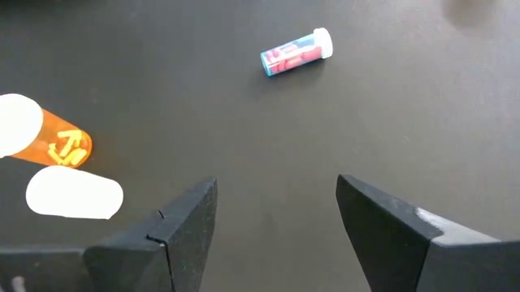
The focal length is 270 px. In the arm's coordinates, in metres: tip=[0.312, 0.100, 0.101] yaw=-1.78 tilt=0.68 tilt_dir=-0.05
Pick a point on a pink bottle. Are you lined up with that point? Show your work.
Pink bottle: at (296, 50)
Spot straight below the gripper: (288, 209)
Gap right in the image ≈ 0.012 m
Gap up in the image ≈ 0.140 m
Image right, in the arm's axes = (cos(yaw), sin(yaw)) = (cos(-1.78), sin(-1.78)) = (-0.208, -0.978)
Image up, in the arm's axes = (-sin(yaw), cos(yaw)) = (0.978, -0.208)
Move = gap right * image right + gap up * image up = 0.012 * (-0.208, -0.978) + 0.140 * (0.978, -0.208) = (0.134, -0.041) m
Target = tip + move = (0.312, 0.100) + (0.134, -0.041) = (0.446, 0.059) m
Distance to move = sqrt(0.134^2 + (-0.041)^2) = 0.140 m
Lined up (within 0.02 m)? 0.140 >= 0.02, so no
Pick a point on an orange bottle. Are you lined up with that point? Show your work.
Orange bottle: at (45, 137)
Spot straight below the gripper: (288, 209)
Gap right in the image ≈ -0.176 m
Gap up in the image ≈ 0.049 m
Image right, in the arm's axes = (cos(yaw), sin(yaw)) = (cos(-1.78), sin(-1.78)) = (-0.208, -0.978)
Image up, in the arm's axes = (-sin(yaw), cos(yaw)) = (0.978, -0.208)
Move = gap right * image right + gap up * image up = -0.176 * (-0.208, -0.978) + 0.049 * (0.978, -0.208) = (0.085, 0.162) m
Target = tip + move = (0.312, 0.100) + (0.085, 0.162) = (0.397, 0.262) m
Distance to move = sqrt(0.085^2 + 0.162^2) = 0.183 m
Lined up (within 0.02 m)? 0.183 >= 0.02, so no
